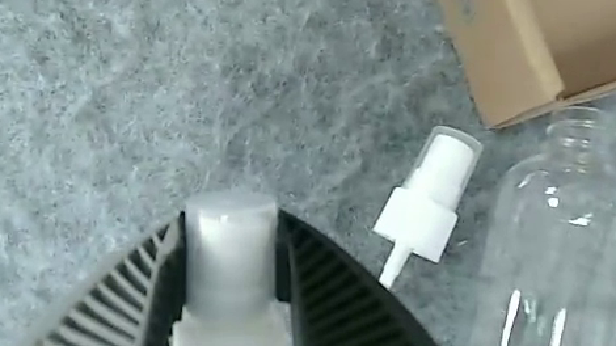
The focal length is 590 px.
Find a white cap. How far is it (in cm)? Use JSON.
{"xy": [417, 218], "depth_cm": 18.8}
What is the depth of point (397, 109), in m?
0.204
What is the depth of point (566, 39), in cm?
21.1
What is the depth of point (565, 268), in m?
0.190
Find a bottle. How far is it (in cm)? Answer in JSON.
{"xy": [562, 231], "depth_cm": 19.1}
